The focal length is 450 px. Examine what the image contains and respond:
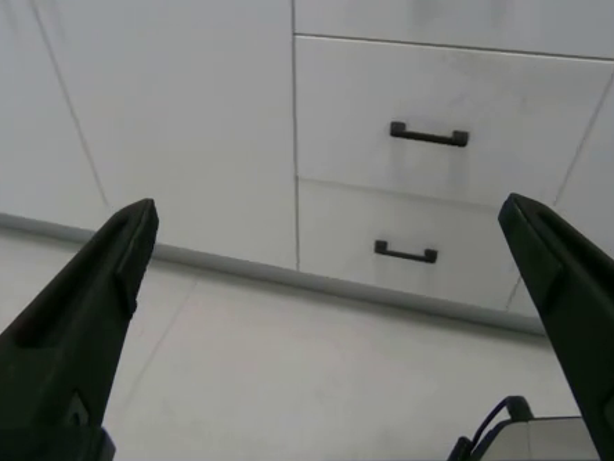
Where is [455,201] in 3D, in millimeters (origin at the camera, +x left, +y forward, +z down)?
(-215, 658, -41)

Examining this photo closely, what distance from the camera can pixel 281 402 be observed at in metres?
0.754

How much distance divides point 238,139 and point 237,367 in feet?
1.298

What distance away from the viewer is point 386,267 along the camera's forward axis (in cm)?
77.4

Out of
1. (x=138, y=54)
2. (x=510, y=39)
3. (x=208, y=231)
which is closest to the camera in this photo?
(x=510, y=39)

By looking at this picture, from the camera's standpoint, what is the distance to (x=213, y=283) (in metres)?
0.925

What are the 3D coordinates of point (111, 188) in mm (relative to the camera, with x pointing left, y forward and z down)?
(361, 843, -77)

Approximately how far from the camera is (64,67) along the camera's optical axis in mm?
706

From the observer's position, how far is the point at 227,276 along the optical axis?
0.933m

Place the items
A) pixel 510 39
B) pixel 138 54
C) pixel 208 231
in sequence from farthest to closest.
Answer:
pixel 208 231 → pixel 138 54 → pixel 510 39

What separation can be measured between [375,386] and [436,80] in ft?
1.628

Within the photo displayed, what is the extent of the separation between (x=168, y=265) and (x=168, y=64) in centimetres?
44.4

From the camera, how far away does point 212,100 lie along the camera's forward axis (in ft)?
2.185

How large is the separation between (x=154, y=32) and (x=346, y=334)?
0.583 metres

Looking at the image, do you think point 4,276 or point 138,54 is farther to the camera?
point 4,276

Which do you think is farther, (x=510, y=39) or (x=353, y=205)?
(x=353, y=205)

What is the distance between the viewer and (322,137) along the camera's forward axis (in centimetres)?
65.1

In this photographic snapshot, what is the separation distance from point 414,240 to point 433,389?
261mm

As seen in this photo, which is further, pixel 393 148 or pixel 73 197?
pixel 73 197

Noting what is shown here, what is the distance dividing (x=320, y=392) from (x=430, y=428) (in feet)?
0.606

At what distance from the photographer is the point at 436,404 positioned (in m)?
0.745

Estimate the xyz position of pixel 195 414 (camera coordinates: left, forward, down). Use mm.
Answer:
(181, 740, 302)

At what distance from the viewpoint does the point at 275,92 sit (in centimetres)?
63.0
